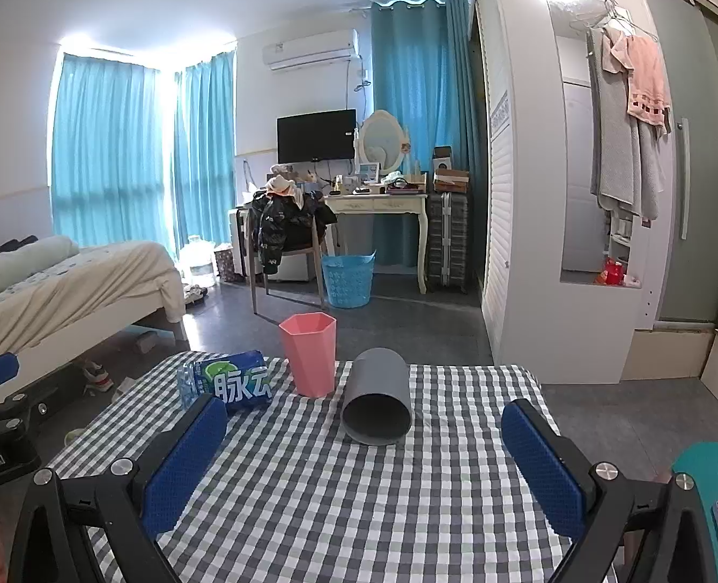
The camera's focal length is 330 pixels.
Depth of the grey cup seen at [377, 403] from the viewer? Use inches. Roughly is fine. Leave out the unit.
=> 15
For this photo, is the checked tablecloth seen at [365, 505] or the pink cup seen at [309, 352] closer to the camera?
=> checked tablecloth
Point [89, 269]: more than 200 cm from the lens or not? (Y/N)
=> N
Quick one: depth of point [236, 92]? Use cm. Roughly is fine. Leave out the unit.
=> 276
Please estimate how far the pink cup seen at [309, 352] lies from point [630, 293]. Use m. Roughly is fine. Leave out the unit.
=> 1.26
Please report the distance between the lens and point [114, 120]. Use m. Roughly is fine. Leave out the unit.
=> 2.31
